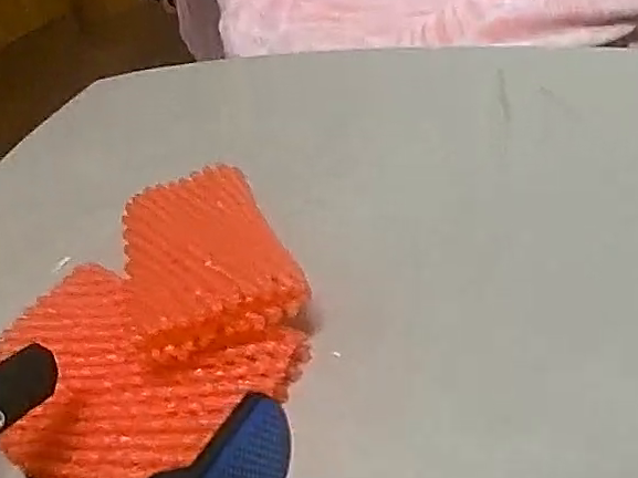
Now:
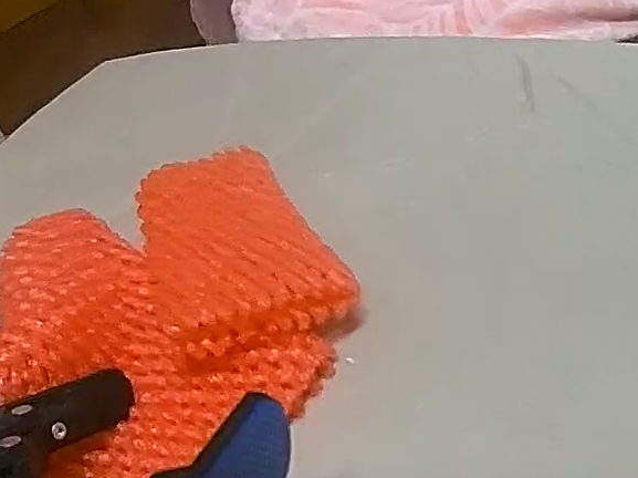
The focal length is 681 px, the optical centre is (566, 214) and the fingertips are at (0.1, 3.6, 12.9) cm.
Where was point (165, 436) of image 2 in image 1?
[155, 437]
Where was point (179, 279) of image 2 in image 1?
[152, 291]
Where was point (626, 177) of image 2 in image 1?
[601, 178]
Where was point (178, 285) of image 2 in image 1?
[149, 296]
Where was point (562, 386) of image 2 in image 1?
[540, 385]
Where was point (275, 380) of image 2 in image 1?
[252, 373]
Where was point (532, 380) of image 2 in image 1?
[510, 379]
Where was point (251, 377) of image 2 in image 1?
[227, 374]
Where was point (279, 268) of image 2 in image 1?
[237, 275]
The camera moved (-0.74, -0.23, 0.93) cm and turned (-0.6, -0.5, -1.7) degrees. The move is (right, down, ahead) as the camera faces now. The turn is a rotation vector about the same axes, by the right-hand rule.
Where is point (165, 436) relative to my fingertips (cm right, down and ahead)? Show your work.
Same point in image 1: (155, 437)
Lens distortion: large, but it has little effect on this depth
Without the rotation = (155, 437) rotated by (0.6, 0.5, 1.7) degrees = (158, 416)
Shift in y = 416 - 436 = -20 px
Pixels from centre = 416 - 214 = 202 px
Depth = (focal length * move down - pixels from centre * move ahead) / shift = (681 * (-0.23) - 202 * 0.93) / (-20) = (-156.63 - 187.86) / (-20) = -344.49 / (-20) = 17.2 cm
Right of the camera ~ -12.2 cm
Down from the camera ~ 6.7 cm
From the fingertips = (right, down, depth) - fingertips = (-12.2, 6.7, 17.2) - (0.1, 3.6, 12.9) = (-12.3, 3.1, 4.3) cm
If I closed now, would that point be between the fingertips? no
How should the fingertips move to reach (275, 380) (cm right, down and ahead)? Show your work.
Same point in image 1: (252, 373)
Lens distortion: too large to triangulate
Estimated depth ~ 19.2 cm
Right of the camera ~ -9.0 cm
Down from the camera ~ 5.1 cm
From the fingertips = (right, down, depth) - fingertips = (-9.0, 5.1, 19.2) - (0.1, 3.6, 12.9) = (-9.1, 1.5, 6.3) cm
If I closed now, would that point be between the fingertips? no
